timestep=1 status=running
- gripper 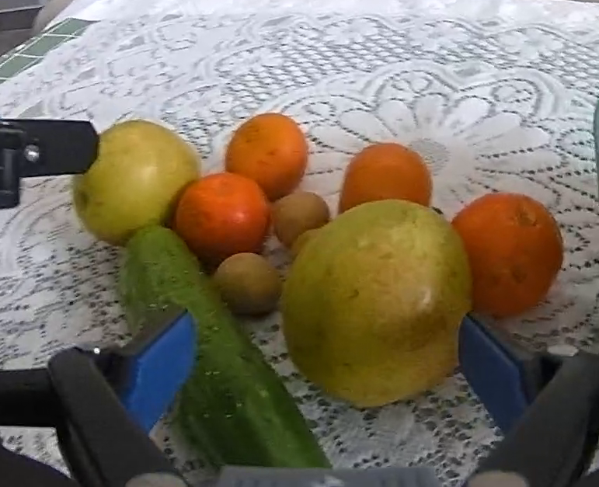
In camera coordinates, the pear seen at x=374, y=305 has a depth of 172 millimetres.
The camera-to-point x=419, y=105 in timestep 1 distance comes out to 359 millimetres.
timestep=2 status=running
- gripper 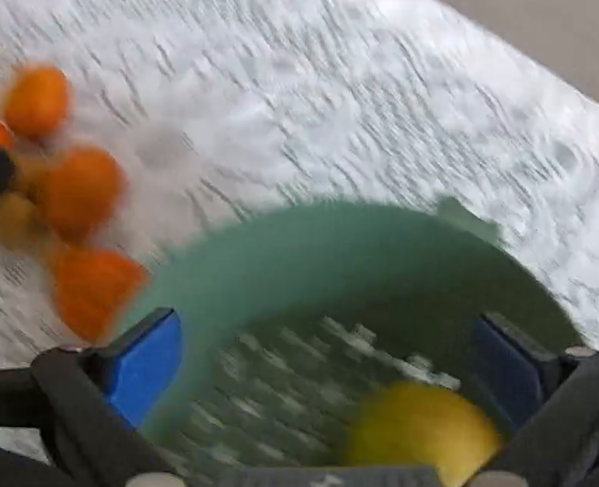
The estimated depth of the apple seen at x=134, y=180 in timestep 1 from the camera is 265 millimetres.
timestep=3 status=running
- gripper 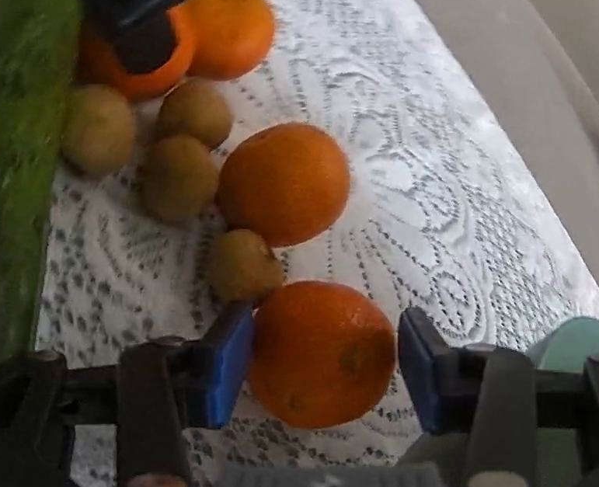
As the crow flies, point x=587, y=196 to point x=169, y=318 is 565 millimetres.
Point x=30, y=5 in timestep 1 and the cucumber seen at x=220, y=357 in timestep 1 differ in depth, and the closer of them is the cucumber seen at x=220, y=357 in timestep 1.
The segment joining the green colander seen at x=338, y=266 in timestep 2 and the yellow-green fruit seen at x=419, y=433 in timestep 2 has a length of 81 millimetres.
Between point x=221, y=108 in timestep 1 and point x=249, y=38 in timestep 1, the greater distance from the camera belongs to point x=249, y=38 in timestep 1.
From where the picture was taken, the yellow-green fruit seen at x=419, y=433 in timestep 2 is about 216 millimetres away.
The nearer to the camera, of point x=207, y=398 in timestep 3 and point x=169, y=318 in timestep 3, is point x=207, y=398 in timestep 3.
